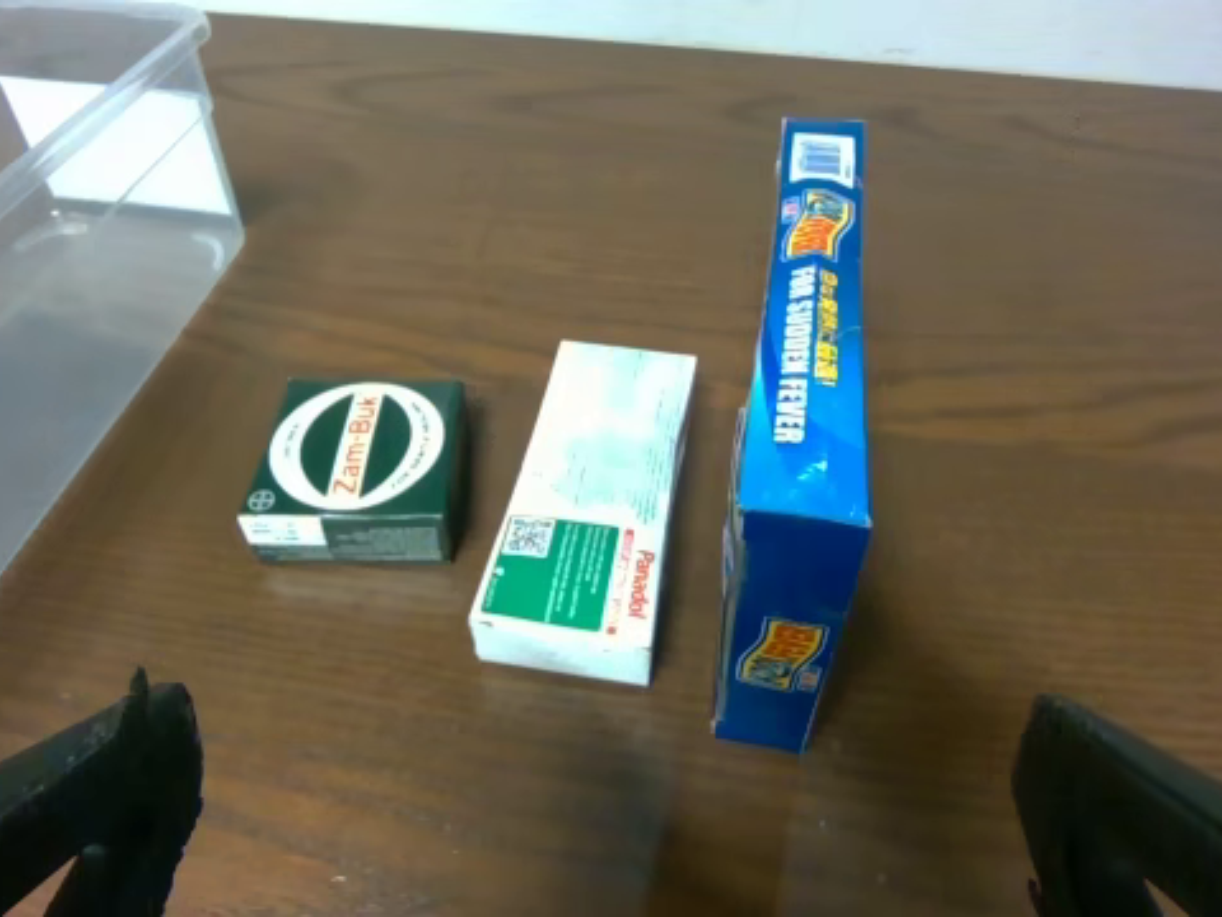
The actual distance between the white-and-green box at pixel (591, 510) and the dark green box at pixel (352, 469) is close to 0.077 m.
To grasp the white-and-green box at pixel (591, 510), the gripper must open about 0.049 m.
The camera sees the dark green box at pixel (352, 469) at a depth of 0.261 m.
